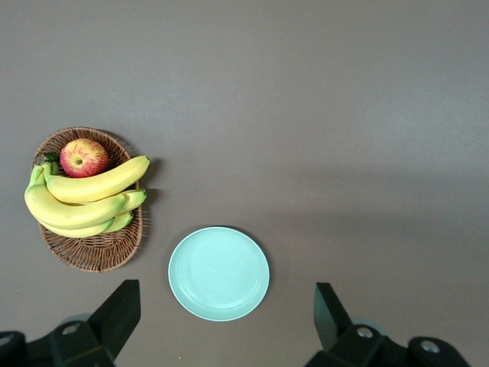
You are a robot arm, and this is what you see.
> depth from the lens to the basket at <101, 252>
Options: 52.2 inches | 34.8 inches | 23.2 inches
23.2 inches
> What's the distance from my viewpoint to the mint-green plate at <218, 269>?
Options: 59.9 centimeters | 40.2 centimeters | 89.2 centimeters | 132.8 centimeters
59.9 centimeters
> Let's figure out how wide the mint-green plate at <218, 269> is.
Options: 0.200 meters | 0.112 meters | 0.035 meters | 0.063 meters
0.200 meters
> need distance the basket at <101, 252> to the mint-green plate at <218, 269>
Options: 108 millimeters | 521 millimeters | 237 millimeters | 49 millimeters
237 millimeters
